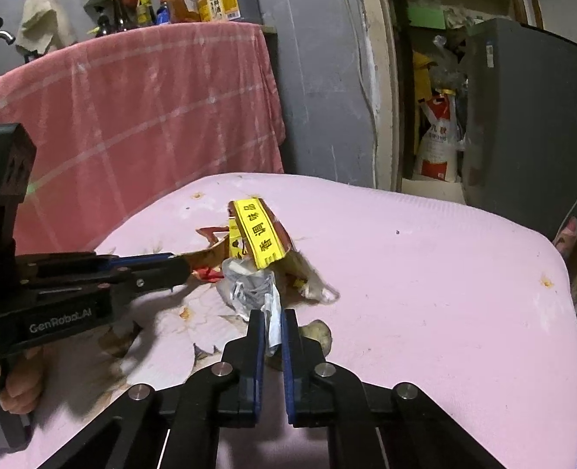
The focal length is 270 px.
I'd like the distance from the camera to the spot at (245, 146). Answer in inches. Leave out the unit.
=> 19.1
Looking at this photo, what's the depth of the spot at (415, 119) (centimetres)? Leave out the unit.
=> 120.5
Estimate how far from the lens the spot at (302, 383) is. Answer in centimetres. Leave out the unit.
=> 7.1
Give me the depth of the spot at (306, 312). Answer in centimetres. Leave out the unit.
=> 15.3
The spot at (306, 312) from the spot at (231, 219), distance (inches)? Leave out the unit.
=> 2.9
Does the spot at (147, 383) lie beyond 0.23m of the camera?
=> no
